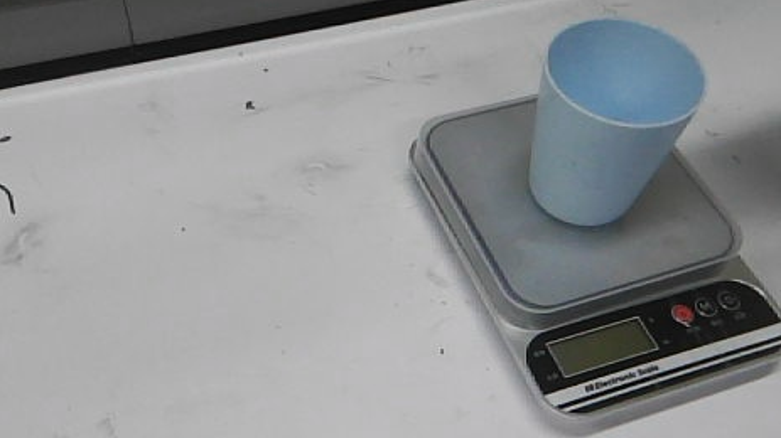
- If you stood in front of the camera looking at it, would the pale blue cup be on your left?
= yes
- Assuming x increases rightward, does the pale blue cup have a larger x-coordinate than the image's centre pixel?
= yes
